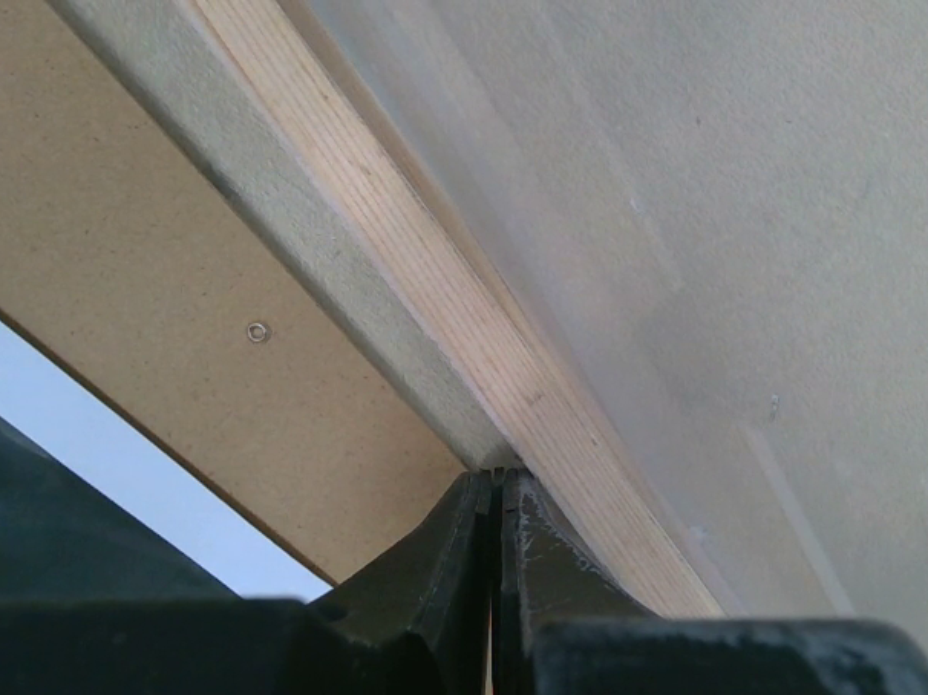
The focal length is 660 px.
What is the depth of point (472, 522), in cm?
10.9
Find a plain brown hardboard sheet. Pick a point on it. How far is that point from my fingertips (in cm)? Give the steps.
Where the fingertips would meet: at (497, 485), depth ≈ 14.8 cm
Plain brown hardboard sheet: at (37, 184), depth ≈ 13.1 cm
Forward = object depth - fingertip depth = 13.1 - 14.8 = -1.7 cm
Right of the fingertips ≈ -9.2 cm
Down from the fingertips ≈ -6.3 cm
Straight-line distance = √(forward² + right² + down²) = √((-1.7)² + (-9.2)² + (-6.3)²) = 11.3 cm
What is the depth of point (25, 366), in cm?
13.7
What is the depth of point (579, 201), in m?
0.146
